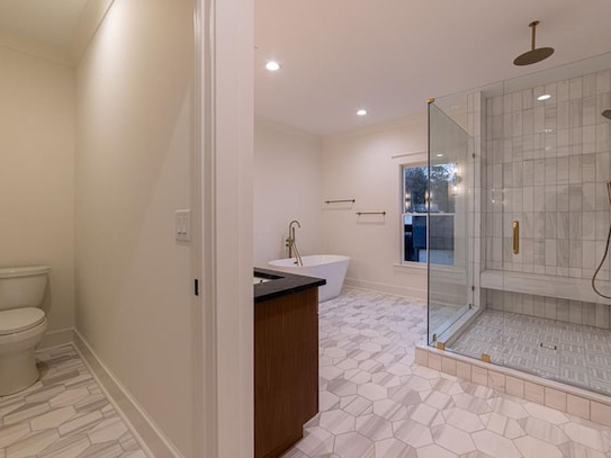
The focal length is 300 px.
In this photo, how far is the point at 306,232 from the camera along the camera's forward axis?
4.89 metres

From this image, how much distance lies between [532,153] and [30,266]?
195 inches

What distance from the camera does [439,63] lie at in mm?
2692

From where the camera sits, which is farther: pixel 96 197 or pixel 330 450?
pixel 96 197

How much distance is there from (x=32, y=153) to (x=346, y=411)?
10.1 feet

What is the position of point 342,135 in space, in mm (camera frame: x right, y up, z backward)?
(612, 1547, -4898)

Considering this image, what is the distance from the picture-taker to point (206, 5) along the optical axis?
959 millimetres

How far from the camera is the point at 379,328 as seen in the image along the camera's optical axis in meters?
3.07

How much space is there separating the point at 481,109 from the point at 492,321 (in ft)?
7.60

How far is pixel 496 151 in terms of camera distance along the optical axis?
3475 millimetres

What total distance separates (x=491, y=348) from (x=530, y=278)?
127 centimetres

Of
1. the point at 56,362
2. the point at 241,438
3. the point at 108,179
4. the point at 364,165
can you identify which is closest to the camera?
the point at 241,438

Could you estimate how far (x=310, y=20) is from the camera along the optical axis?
211 cm

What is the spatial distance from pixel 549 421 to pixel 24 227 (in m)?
3.90

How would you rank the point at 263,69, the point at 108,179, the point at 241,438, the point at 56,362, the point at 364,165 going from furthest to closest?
the point at 364,165 > the point at 263,69 > the point at 56,362 > the point at 108,179 > the point at 241,438

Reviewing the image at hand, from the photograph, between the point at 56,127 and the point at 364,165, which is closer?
the point at 56,127

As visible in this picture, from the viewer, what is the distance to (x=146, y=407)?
1.47 meters

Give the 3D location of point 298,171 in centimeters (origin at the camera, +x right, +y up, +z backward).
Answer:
(-11, 92, -473)

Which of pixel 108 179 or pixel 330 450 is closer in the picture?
pixel 330 450

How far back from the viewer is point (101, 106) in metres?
1.99

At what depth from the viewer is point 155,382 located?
54.2 inches

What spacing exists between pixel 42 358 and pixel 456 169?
4.15 meters

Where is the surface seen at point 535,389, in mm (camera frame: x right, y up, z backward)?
(1433, -1006, -1862)
